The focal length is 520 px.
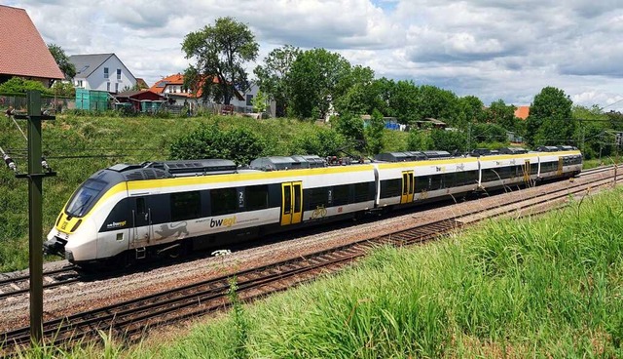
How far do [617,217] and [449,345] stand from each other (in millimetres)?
5260

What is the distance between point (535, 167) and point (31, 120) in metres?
35.1

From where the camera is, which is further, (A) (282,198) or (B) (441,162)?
(B) (441,162)

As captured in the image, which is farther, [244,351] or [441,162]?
[441,162]

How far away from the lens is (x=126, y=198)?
15.1 meters

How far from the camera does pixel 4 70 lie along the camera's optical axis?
38438 millimetres

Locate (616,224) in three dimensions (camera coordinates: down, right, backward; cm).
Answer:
(76, 512, -870)

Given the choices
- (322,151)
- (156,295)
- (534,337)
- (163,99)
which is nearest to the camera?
(534,337)

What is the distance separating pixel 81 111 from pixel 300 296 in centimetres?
3332

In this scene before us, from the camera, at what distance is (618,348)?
510cm

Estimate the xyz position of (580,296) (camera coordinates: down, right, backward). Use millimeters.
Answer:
(1424, 3295, -6355)

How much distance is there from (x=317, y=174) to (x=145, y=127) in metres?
21.2

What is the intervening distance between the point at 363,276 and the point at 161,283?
8539mm

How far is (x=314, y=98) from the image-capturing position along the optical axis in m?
78.9

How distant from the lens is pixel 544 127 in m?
72.4

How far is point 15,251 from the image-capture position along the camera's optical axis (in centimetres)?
1853

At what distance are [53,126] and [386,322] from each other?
32.6m

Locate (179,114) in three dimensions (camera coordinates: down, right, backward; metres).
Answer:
(-5.46, -11.12, -43.75)

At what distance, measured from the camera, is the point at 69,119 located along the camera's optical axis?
113ft

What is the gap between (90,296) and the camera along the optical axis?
1388cm

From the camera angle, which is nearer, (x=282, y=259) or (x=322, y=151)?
(x=282, y=259)

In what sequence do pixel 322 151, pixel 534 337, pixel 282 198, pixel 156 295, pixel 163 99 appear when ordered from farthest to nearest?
pixel 163 99 → pixel 322 151 → pixel 282 198 → pixel 156 295 → pixel 534 337

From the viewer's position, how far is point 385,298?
240 inches
